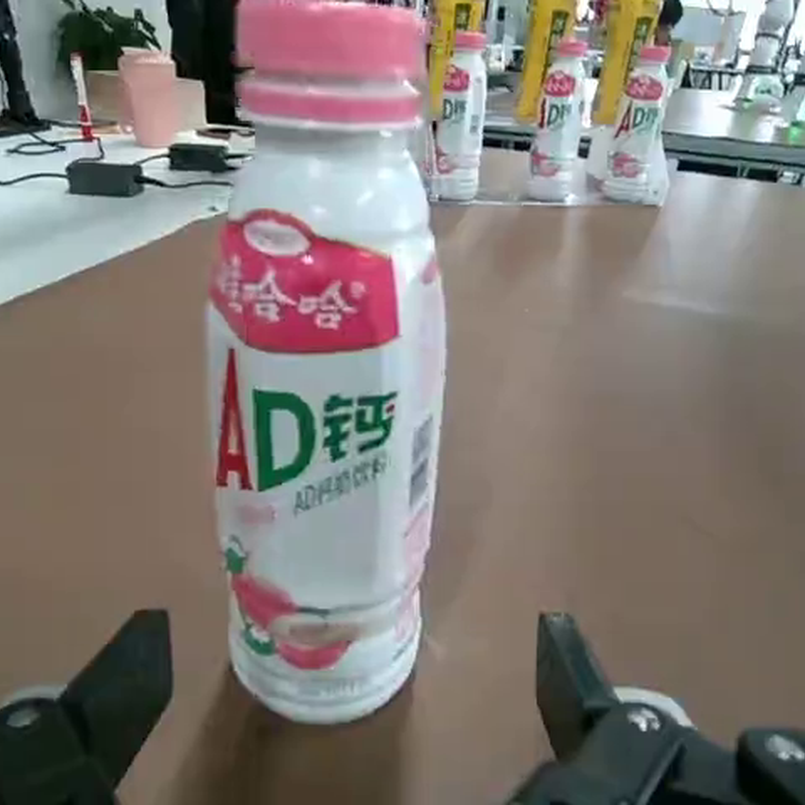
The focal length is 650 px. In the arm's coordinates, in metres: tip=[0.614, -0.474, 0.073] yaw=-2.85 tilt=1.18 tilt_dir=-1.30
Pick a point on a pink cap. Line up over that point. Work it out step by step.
Pink cap: at (334, 57)
Going straight down, the gripper lands at: (352, 796)
Offset right in the picture ≈ -0.009 m
Offset up in the picture ≈ 0.032 m
Picture right, in the arm's axes = (cos(yaw), sin(yaw)) = (cos(-2.85), sin(-2.85)) = (-0.958, -0.287)
Picture up, in the arm's axes = (-sin(yaw), cos(yaw)) = (0.287, -0.958)
Move = offset right × picture right + offset up × picture up = -0.009 × (-0.958, -0.287) + 0.032 × (0.287, -0.958) = (0.018, -0.028) m
Goal = tip + move = (0.614, -0.474) + (0.018, -0.028) = (0.632, -0.502) m
Distance to move = √(0.018² + (-0.028)²) = 0.033 m
Lined up to begin with (within 0.02 m)? 0.033 ≥ 0.02, so no
